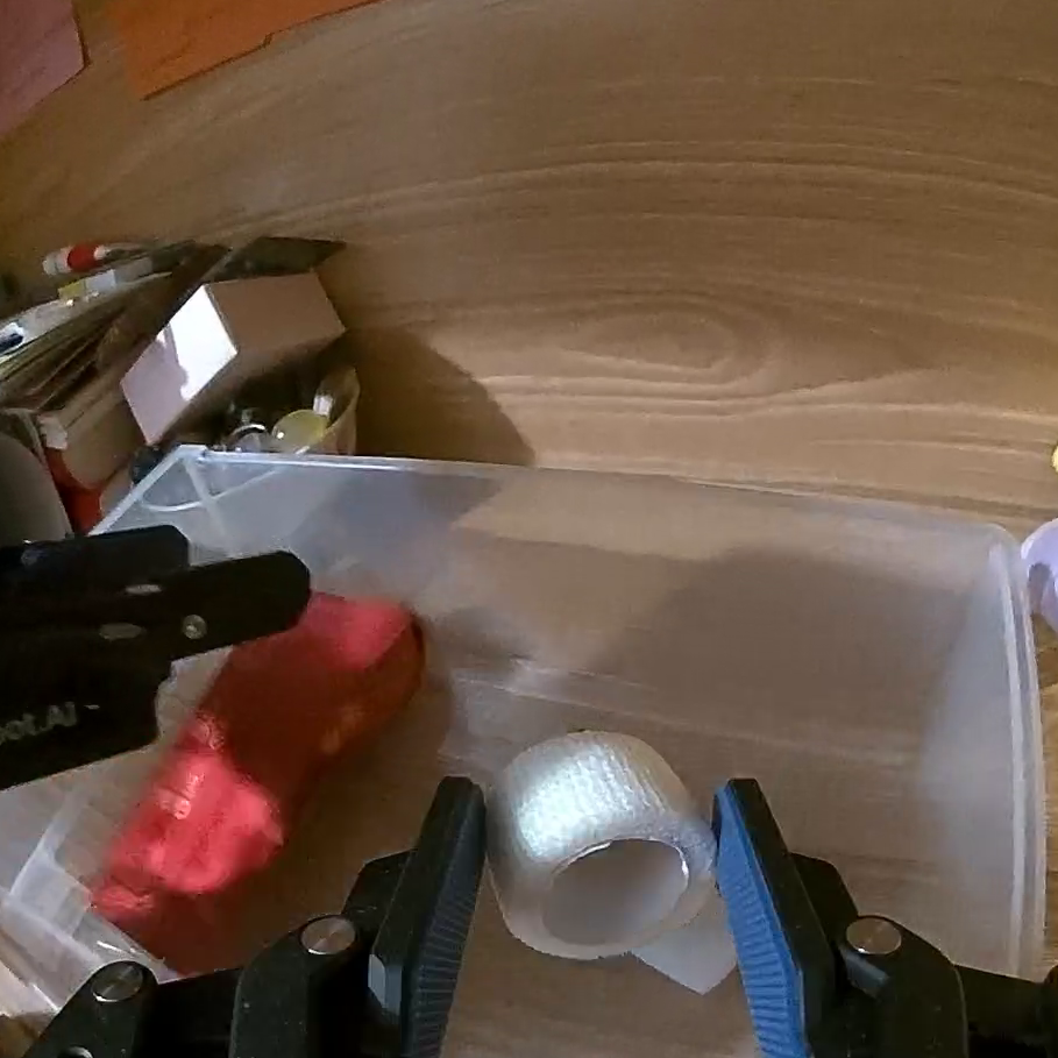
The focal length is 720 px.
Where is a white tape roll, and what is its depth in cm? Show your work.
Pixel: (582, 899)
Endpoints: (492, 880), (694, 808)
Size in pixels = √((694 − 492)² + (880 − 808)²) = 214 px
Real size ≈ 3.5 cm
Distance from the camera = focal length × real size / size in pixels = 720 × 3.5 / 214 = 11.8 cm
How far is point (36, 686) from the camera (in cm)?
8.5
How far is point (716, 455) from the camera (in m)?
0.285
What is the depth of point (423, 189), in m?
0.236
